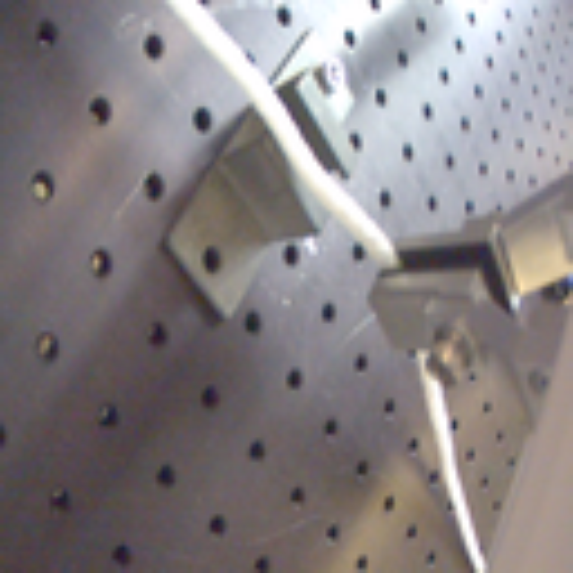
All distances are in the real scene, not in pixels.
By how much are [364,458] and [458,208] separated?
11.1 centimetres

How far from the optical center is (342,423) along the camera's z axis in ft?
0.630

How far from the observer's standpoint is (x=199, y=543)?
154 mm

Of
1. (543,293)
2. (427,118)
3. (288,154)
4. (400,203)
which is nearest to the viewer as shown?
(288,154)

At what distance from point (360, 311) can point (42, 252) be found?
12.5cm

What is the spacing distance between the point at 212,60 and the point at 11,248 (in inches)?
3.19

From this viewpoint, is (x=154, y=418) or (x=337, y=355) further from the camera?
(x=337, y=355)

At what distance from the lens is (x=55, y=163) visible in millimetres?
124

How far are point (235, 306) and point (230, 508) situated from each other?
0.181 feet

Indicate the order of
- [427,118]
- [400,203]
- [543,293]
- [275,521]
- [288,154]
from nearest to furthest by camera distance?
[288,154], [275,521], [400,203], [427,118], [543,293]

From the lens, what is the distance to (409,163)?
0.699 feet

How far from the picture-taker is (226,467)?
160 mm

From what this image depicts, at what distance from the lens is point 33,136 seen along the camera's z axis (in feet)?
0.394

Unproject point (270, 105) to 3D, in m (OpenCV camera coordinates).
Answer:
(-0.005, -0.038, 0.126)

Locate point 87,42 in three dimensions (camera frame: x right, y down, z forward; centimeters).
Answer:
(-6.2, -5.7, 12.8)

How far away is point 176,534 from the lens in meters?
0.149

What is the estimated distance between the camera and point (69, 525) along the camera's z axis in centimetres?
12.8

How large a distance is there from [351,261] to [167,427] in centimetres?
9.0

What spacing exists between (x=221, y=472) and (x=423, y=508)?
0.395 feet

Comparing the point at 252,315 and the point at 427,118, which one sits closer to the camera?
the point at 252,315

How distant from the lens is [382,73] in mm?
202

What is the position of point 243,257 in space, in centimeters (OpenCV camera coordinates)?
(-1.6, -0.8, 15.9)

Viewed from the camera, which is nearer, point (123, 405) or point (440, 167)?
point (123, 405)
